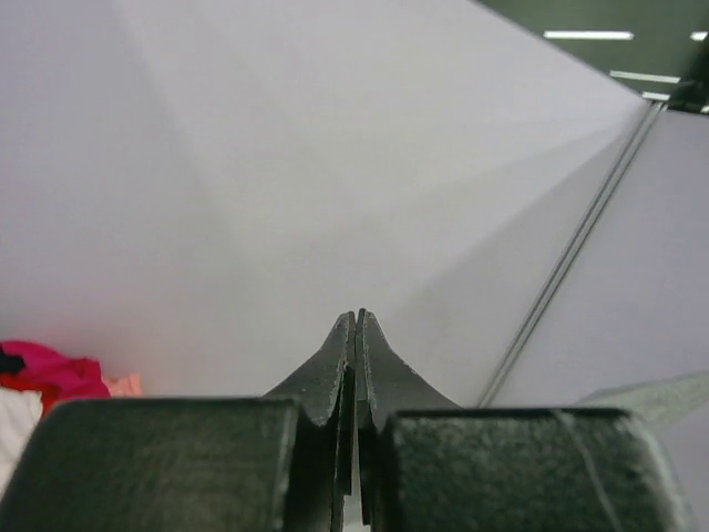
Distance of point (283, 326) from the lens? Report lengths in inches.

36.9

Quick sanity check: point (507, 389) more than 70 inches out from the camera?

No.

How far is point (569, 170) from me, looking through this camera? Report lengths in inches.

38.8

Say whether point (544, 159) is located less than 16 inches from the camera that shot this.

No.

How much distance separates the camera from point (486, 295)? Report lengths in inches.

42.8

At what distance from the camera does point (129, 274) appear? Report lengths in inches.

30.6

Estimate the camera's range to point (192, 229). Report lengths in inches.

30.5

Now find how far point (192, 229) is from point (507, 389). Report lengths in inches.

36.5

